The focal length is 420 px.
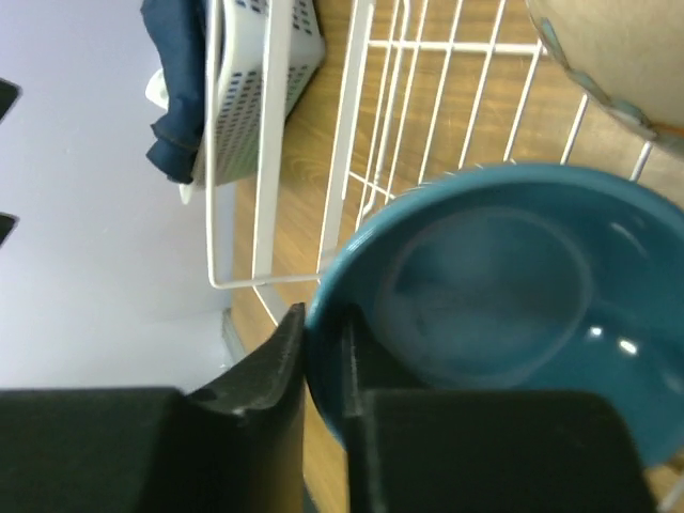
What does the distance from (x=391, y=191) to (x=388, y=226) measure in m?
0.230

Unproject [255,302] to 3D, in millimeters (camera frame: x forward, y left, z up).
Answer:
(694, 147, -73)

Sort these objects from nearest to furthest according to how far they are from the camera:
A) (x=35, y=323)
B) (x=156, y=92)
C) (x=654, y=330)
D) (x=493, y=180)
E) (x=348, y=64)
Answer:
(x=493, y=180), (x=654, y=330), (x=348, y=64), (x=156, y=92), (x=35, y=323)

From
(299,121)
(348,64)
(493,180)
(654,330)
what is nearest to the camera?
(493,180)

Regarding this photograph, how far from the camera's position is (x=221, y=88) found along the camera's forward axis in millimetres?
364

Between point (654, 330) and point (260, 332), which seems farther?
point (260, 332)

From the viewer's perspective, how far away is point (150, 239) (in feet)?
2.502

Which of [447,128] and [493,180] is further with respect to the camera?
[447,128]

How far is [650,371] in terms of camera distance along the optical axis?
13.3 centimetres

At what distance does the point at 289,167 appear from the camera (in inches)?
20.31

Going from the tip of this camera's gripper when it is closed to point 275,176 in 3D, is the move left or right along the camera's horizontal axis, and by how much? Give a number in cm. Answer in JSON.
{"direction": "left", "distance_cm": 4.0}

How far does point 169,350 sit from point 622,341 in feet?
2.950

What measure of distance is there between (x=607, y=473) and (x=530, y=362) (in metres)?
0.145

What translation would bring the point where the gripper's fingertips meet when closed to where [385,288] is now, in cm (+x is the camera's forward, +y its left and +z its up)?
(0.3, -2.1, 0.9)

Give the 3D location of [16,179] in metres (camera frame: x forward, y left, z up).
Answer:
(0.629, 0.499, 0.121)

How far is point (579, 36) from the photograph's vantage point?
0.273ft

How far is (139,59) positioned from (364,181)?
49.7cm

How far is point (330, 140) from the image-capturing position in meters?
0.417

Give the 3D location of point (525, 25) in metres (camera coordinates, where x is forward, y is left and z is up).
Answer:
(0.219, -0.095, 0.123)

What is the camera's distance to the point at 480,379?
165 millimetres

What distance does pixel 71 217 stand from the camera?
686 millimetres

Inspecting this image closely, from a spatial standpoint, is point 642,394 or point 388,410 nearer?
point 388,410

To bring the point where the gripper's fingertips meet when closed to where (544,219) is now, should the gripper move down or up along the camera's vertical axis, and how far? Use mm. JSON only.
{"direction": "up", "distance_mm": 33}

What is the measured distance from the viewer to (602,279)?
14.3 centimetres

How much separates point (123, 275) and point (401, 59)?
671 mm

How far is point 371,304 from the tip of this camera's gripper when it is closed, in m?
0.016
